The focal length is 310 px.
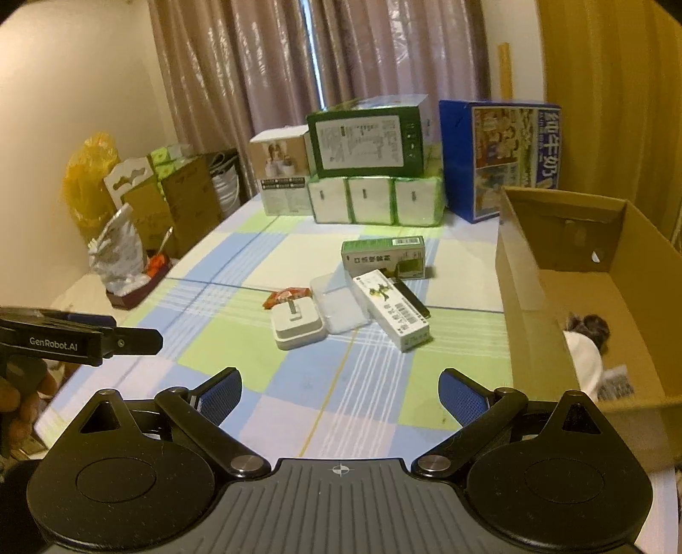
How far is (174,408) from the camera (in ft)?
0.245

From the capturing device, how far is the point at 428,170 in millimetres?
550

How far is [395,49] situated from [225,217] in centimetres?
123.0

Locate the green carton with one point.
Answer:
(383, 255)

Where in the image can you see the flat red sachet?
[286, 295]

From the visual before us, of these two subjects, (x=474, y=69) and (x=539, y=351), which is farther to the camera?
(x=474, y=69)

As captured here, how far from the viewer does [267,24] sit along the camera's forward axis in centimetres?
116.4

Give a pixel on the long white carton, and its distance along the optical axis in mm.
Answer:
(390, 308), 380 mm

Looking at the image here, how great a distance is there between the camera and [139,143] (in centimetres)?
154.6

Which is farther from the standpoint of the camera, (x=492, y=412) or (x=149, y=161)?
(x=149, y=161)

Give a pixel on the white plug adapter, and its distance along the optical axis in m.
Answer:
[297,326], 0.381 m

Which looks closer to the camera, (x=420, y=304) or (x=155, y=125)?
(x=420, y=304)

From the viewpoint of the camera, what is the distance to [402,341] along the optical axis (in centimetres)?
34.8

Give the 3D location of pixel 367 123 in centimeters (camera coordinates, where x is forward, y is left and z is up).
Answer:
(49.2, -4.8, 29.3)

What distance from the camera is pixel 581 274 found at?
398 mm

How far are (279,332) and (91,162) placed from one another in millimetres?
1559

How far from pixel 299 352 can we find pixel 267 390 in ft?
0.208

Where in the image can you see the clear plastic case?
[341, 305]

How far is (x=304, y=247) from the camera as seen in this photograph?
58.5 centimetres

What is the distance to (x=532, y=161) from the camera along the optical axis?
0.526 metres

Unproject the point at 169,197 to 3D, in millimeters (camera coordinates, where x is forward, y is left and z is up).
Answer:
(1143, 702, 401)

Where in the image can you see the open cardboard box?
[640,238]

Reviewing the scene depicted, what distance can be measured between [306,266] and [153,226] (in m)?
1.021
